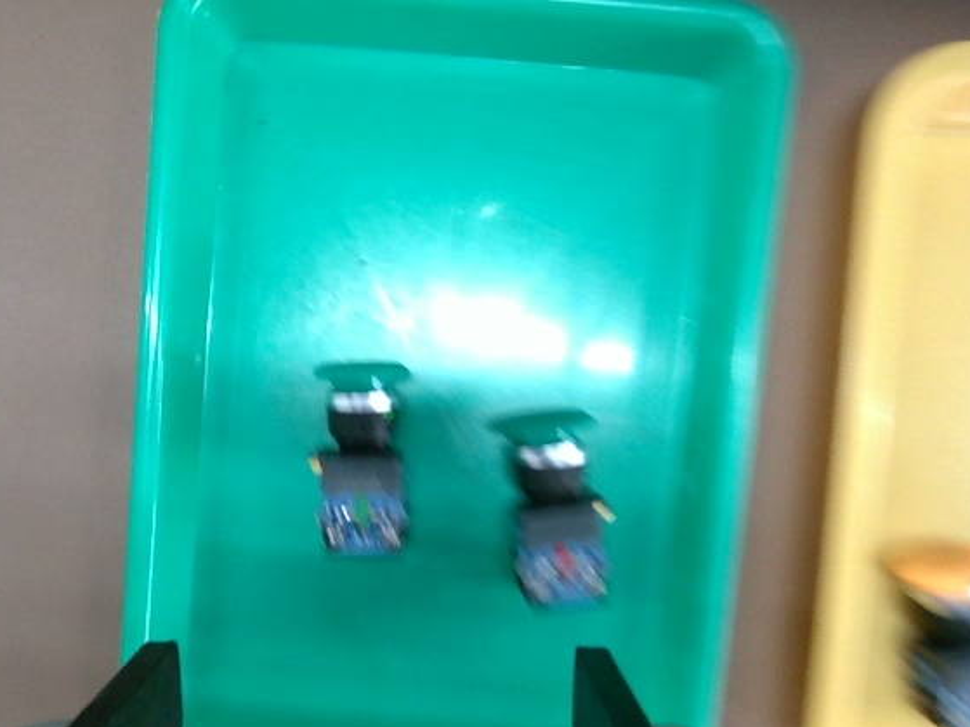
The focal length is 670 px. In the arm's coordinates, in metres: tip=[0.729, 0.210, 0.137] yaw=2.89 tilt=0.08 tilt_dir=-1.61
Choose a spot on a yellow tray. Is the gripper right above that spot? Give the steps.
Yellow tray: at (903, 481)
Spot straight below the gripper: (406, 541)
Error right in the image ≈ 0.221 m
Error up in the image ≈ 0.026 m
Image right, in the arm's axes = (cos(yaw), sin(yaw)) = (cos(2.89), sin(2.89)) = (-0.969, 0.249)
Image up, in the arm's axes = (-sin(yaw), cos(yaw)) = (-0.249, -0.969)
Move = error right × image right + error up × image up = 0.221 × (-0.969, 0.249) + 0.026 × (-0.249, -0.969) = (-0.221, 0.030) m
Target = tip + move = (0.729, 0.210) + (-0.221, 0.030) = (0.508, 0.240) m
Length of the move = √((-0.221)² + 0.030²) = 0.223 m
Lined up (within 0.02 m)? 0.223 ≥ 0.02, so no
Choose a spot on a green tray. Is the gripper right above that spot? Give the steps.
Green tray: at (511, 198)
Spot straight below the gripper: (406, 541)
Error right in the image ≈ 0.047 m
Error up in the image ≈ 0.151 m
Image right, in the arm's axes = (cos(yaw), sin(yaw)) = (cos(2.89), sin(2.89)) = (-0.969, 0.249)
Image up, in the arm's axes = (-sin(yaw), cos(yaw)) = (-0.249, -0.969)
Move = error right × image right + error up × image up = 0.047 × (-0.969, 0.249) + 0.151 × (-0.249, -0.969) = (-0.083, -0.135) m
Target = tip + move = (0.729, 0.210) + (-0.083, -0.135) = (0.646, 0.075) m
Length of the move = √((-0.083)² + (-0.135)²) = 0.158 m
Lined up (within 0.02 m)? 0.158 ≥ 0.02, so no
